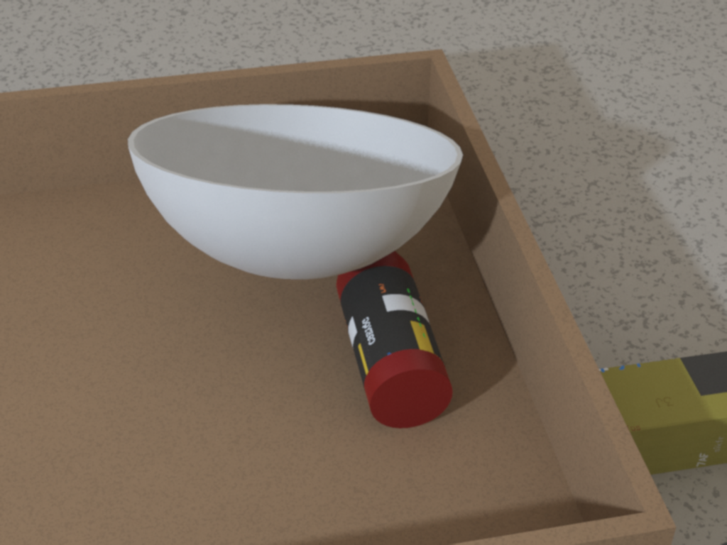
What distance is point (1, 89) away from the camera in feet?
2.93

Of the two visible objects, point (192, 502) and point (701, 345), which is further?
point (701, 345)

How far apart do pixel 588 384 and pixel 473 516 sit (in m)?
0.09

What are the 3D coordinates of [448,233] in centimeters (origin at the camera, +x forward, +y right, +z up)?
(76.1, 5.5, 2.5)

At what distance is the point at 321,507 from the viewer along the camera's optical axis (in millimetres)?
596

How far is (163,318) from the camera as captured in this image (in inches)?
27.53

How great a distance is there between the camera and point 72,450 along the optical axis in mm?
623

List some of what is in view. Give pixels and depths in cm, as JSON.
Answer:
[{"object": "bottle", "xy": [394, 343], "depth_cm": 62.2}]

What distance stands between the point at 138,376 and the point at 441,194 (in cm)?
19.9

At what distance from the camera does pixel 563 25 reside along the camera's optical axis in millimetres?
971

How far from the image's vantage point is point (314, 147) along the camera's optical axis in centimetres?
73.2

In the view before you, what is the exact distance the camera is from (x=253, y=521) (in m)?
0.59

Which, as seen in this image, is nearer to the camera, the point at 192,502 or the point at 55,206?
the point at 192,502

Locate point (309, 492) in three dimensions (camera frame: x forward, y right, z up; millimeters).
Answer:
(603, -28, -112)

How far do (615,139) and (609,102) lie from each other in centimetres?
4.8

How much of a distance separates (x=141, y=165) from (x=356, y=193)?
0.383ft

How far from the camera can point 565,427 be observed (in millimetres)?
601
